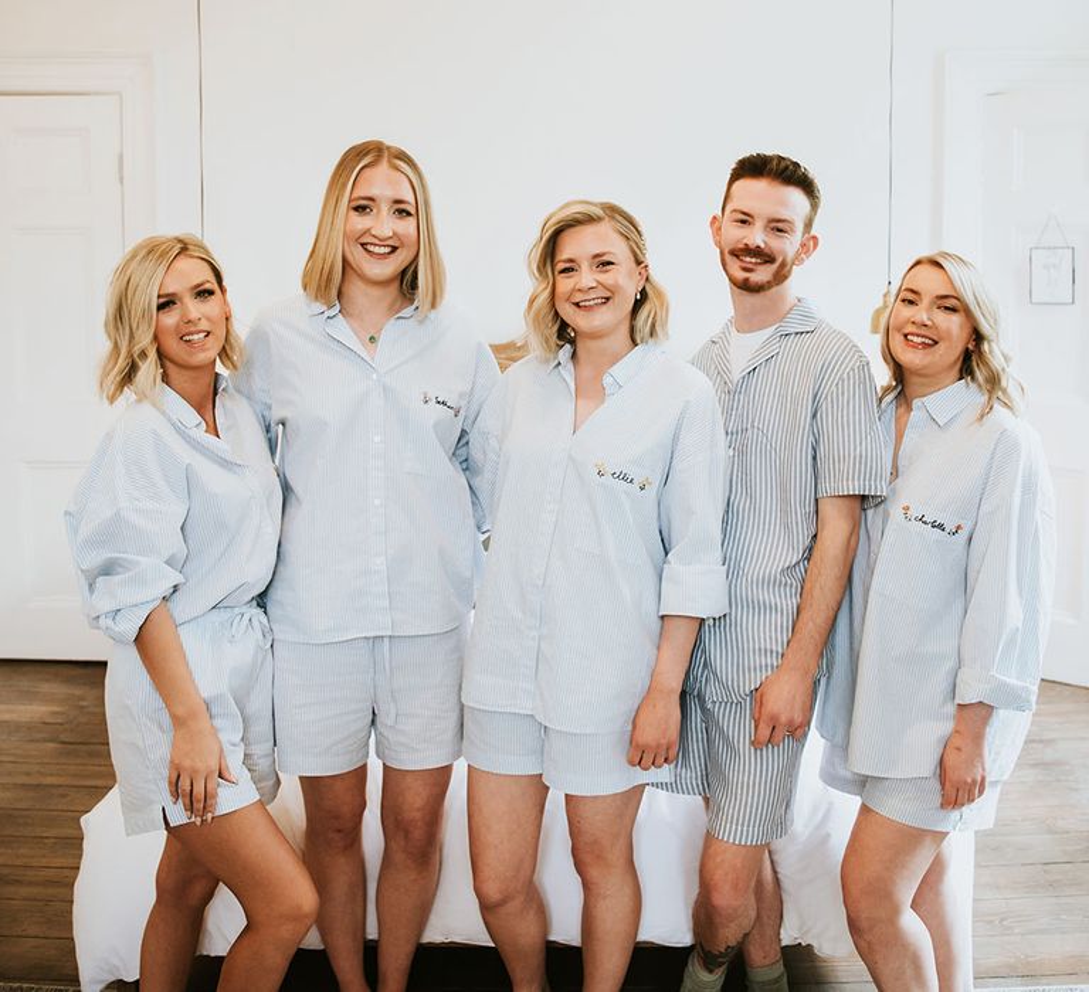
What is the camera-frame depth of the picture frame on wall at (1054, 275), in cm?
439.8
